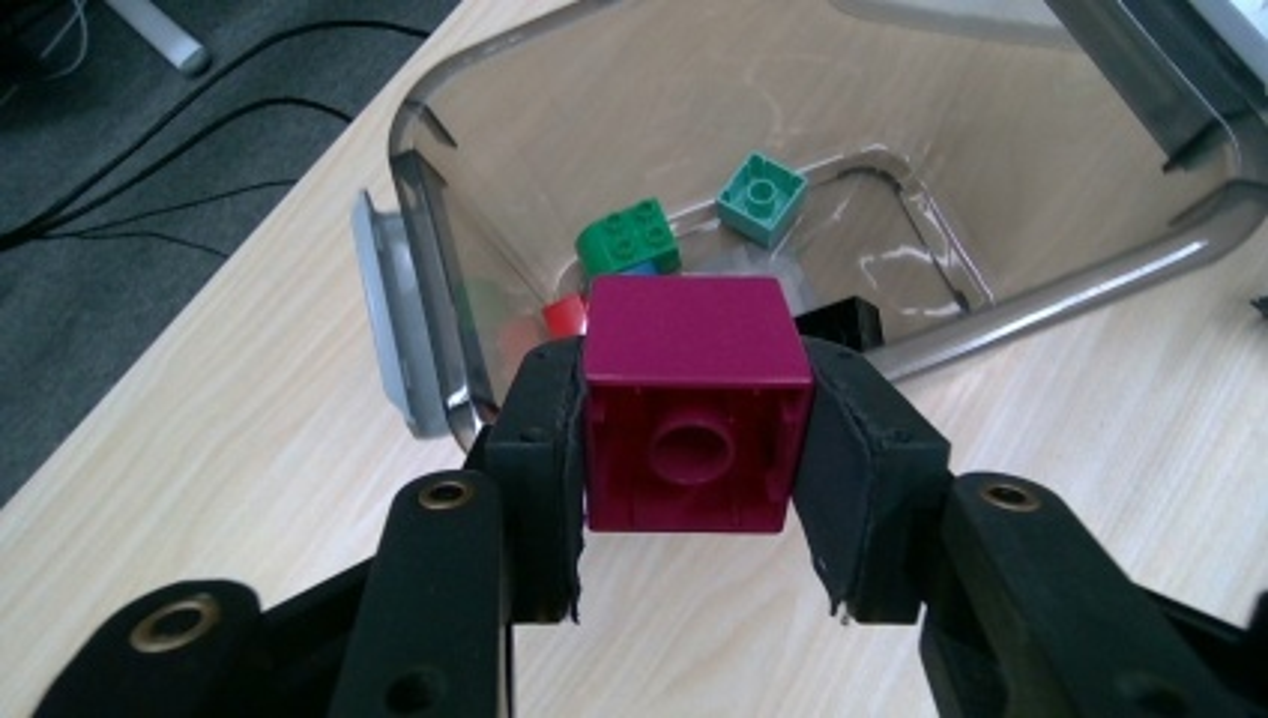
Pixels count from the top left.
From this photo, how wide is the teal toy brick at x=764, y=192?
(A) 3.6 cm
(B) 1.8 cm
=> A
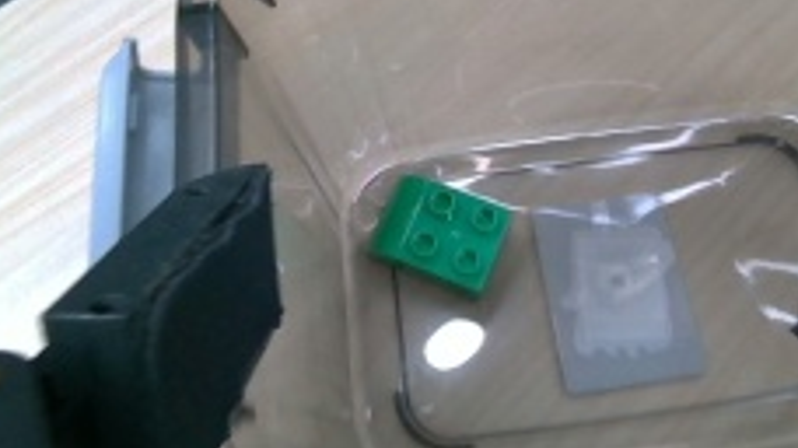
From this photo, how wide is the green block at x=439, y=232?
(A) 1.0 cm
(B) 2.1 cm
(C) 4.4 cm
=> C
